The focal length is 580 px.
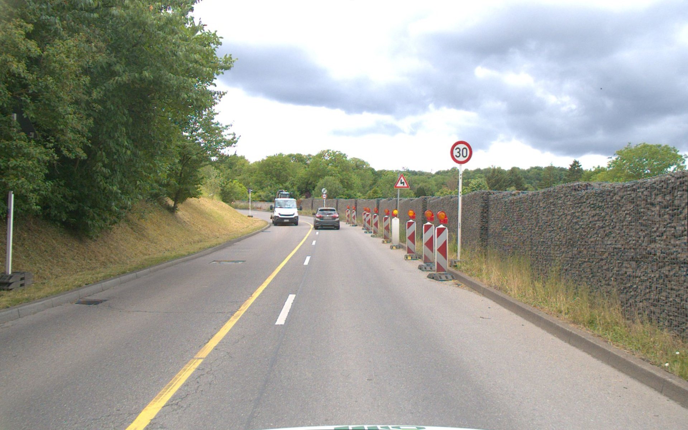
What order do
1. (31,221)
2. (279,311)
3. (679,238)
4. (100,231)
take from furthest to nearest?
(100,231) > (31,221) > (279,311) > (679,238)

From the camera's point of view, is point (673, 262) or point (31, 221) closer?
point (673, 262)

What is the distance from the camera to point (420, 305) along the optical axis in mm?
9816

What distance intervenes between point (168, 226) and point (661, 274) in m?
20.4

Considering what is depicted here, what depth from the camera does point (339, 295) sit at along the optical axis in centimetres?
1108

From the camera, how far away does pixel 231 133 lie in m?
29.4

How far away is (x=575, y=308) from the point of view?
25.6 feet

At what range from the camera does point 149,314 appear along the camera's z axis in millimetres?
8923

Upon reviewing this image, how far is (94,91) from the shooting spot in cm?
1249

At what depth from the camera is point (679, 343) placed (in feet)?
20.6

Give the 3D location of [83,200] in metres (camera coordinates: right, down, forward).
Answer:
(-7.11, -0.28, 15.45)

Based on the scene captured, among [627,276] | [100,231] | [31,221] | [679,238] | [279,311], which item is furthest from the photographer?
[100,231]

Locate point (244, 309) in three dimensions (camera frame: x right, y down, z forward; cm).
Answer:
(-170, 150, 936)

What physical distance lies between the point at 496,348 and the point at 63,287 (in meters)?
8.01

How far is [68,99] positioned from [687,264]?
9301 mm

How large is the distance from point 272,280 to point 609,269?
7237 mm

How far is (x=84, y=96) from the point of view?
39.0 feet

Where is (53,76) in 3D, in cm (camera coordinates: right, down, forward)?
(-495, -216, 967)

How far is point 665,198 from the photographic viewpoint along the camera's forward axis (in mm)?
7201

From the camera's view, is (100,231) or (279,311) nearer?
(279,311)

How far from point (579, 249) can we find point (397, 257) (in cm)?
1024

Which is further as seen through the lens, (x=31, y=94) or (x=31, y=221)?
(x=31, y=221)

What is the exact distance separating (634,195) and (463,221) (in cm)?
993
